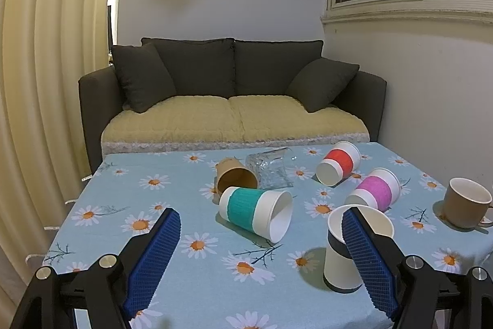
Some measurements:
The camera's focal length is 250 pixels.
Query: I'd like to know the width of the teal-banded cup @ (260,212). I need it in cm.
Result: Just about 5.9 cm.
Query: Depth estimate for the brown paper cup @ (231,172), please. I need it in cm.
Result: I'd estimate 41.6 cm.
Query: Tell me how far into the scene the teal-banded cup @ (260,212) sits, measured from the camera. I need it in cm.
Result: Roughly 31.8 cm from the viewpoint.
